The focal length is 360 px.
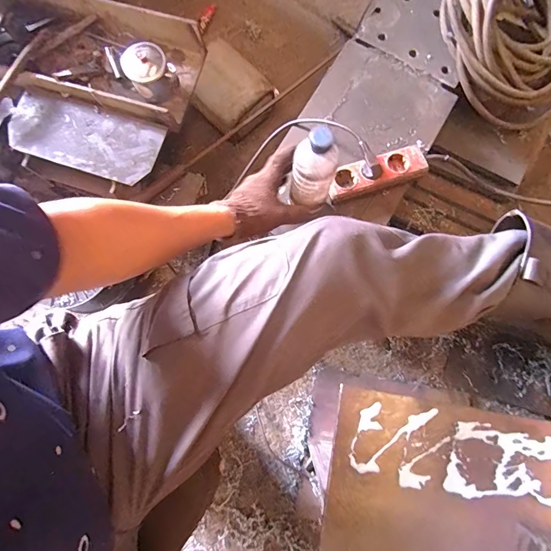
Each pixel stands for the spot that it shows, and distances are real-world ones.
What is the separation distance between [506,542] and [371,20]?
997mm

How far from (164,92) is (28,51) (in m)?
0.29

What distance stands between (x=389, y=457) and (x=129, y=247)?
0.51 m

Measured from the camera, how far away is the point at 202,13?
119.9cm

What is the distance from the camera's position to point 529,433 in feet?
1.96

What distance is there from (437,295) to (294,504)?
77.1 cm

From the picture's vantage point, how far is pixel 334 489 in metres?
0.58

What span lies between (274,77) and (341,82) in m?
0.53

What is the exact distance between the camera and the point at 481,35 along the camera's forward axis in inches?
27.09

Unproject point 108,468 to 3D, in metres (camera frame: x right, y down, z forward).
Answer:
(-0.173, 0.200, 0.376)

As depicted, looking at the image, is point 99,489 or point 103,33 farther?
point 103,33

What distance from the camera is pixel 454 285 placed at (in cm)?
46.9

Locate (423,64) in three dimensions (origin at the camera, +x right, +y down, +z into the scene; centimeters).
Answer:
(31.3, -44.8, 76.9)

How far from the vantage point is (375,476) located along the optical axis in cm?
58.6

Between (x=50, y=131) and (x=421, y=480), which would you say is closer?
(x=421, y=480)

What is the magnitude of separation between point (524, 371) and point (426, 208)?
0.53m

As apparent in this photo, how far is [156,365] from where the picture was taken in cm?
38.7

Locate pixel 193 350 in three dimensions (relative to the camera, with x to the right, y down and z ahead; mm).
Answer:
(-88, 81, 391)

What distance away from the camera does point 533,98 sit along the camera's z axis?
0.75 m

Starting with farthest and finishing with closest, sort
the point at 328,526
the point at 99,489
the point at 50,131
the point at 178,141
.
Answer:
the point at 178,141 → the point at 50,131 → the point at 328,526 → the point at 99,489

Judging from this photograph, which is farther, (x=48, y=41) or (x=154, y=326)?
(x=48, y=41)

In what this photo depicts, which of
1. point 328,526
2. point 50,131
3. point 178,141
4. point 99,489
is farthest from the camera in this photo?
point 178,141

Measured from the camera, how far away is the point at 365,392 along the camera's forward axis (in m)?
0.61
